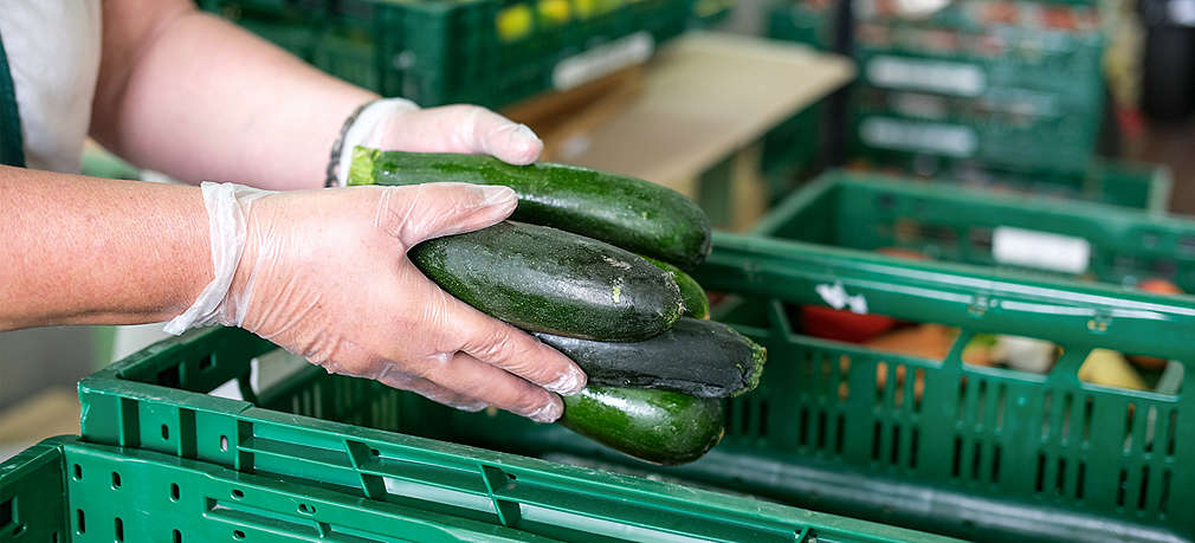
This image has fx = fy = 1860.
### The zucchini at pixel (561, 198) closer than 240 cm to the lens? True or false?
True

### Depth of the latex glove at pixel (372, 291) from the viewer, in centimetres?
90.4 cm

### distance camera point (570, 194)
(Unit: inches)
38.4 in

